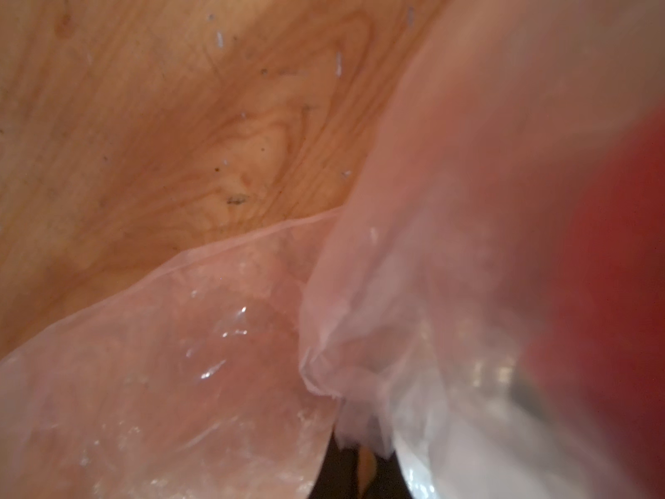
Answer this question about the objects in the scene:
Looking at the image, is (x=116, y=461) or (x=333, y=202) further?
(x=116, y=461)

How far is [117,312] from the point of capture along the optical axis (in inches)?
4.37

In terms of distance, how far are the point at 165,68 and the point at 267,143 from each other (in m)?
0.04

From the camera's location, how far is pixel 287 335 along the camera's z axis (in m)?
0.10

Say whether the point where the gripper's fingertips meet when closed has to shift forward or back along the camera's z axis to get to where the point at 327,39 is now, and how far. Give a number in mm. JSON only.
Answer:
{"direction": "back", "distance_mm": 19}

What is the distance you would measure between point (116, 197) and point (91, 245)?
0.02 metres

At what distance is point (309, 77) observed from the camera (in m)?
0.08

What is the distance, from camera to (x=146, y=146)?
0.313 feet

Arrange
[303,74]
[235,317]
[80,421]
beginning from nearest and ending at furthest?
[303,74]
[235,317]
[80,421]

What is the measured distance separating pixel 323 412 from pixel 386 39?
11.2 cm

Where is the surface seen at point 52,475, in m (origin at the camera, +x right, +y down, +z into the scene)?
(-0.120, 0.092, 0.136)

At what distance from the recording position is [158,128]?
9.3 cm

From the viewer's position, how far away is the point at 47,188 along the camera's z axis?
10.7cm

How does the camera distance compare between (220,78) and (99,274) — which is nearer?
(220,78)

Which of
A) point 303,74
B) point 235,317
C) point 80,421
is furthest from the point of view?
point 80,421

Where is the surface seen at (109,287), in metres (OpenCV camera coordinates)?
(-0.080, 0.013, 0.109)

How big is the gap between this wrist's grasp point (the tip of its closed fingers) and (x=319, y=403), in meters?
0.01

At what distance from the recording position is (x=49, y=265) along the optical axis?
113 millimetres

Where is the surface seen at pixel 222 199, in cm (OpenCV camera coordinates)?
(-3.5, -1.5, 9.3)

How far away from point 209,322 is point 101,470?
8.7 centimetres

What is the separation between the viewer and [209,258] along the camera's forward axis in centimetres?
9.8

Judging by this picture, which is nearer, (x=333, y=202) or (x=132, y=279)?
(x=333, y=202)

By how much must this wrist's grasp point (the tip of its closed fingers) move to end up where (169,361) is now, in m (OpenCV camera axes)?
(-0.069, -0.009, 0.014)

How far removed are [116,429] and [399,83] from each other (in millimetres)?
160

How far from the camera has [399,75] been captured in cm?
7.5

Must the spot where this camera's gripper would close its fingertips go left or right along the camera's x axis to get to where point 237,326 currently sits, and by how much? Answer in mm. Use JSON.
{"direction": "left", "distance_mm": 41}

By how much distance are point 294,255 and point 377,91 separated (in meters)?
0.05
